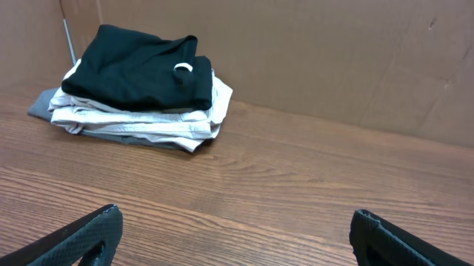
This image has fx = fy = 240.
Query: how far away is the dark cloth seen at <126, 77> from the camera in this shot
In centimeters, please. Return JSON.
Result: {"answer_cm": 38.6}
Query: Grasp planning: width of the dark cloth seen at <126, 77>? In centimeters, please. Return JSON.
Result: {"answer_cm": 21.3}
